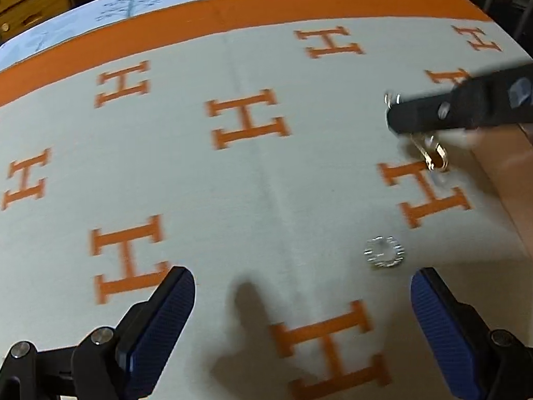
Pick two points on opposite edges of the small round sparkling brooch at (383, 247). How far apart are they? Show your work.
Real size ~ 1.7 cm
Edges: (383, 236), (385, 268)
Apparent size = sqrt((385 - 383)**2 + (268 - 236)**2) = 32 px
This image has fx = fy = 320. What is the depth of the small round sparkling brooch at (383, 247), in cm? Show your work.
Depth = focal length * real size / apparent size = 320 * 1.7 / 32 = 17.0 cm
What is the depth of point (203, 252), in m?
0.155
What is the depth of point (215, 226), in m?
0.162
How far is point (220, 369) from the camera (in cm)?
12.6
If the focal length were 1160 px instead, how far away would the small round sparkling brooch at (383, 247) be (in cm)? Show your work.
Depth = focal length * real size / apparent size = 1160 * 1.7 / 32 = 61.6 cm
